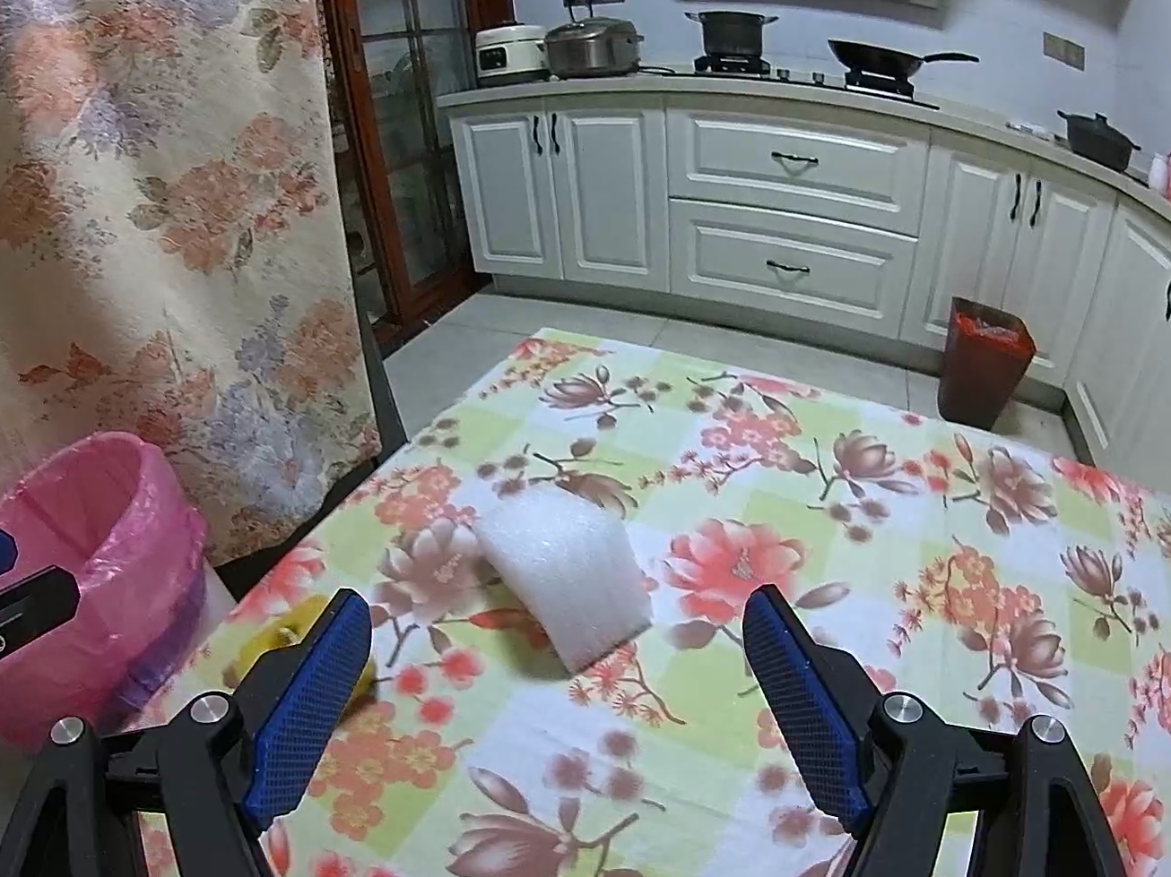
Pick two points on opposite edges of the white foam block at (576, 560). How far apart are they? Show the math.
Real span ≈ 5.6 cm
Edge pixels: (521, 601), (623, 527)
Span in pixels = √((623 - 521)² + (601 - 527)²) = 126 px
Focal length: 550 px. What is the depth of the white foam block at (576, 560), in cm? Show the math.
Depth = focal length × real span / span in pixels = 550 × 5.6 / 126 = 24.4 cm
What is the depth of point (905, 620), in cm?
23.7
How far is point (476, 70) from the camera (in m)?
1.597
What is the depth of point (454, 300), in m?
2.044
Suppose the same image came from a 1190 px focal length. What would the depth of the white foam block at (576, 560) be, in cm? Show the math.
Depth = focal length × real span / span in pixels = 1190 × 5.6 / 126 = 52.9 cm
